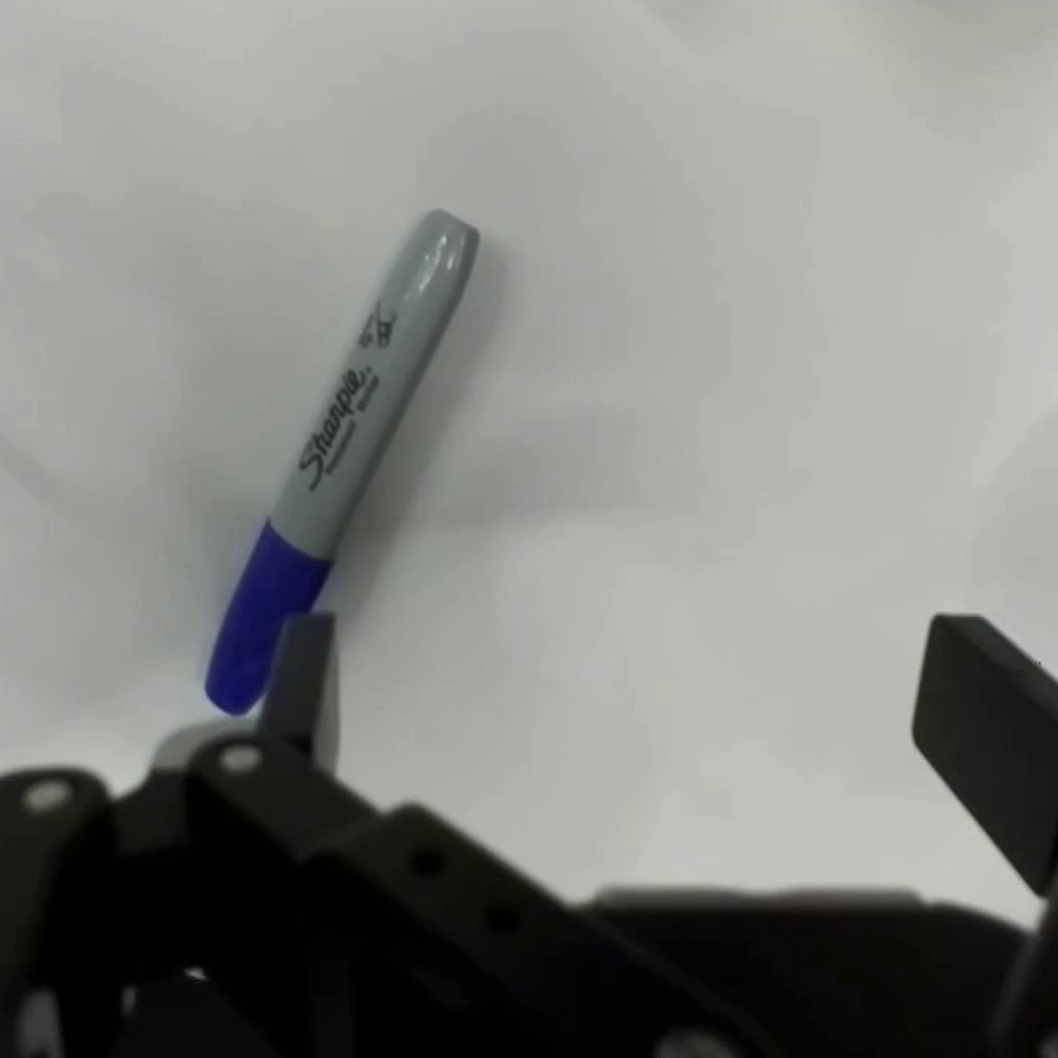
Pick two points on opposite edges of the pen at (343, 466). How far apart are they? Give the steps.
True size ≈ 1.9 cm
Endpoints: (303, 446), (370, 479)
Size in the image = √((370 - 303)² + (479 - 446)²) = 75 px
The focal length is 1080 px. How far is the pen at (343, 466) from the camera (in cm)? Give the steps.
Distance from the camera = focal length · true size / size in the image = 1080 · 1.9 / 75 = 27.4 cm
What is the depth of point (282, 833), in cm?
10.0
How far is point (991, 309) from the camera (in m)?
0.278
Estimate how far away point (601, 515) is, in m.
0.291
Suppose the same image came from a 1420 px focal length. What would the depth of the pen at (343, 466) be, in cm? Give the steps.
Distance from the camera = focal length · true size / size in the image = 1420 · 1.9 / 75 = 36.0 cm
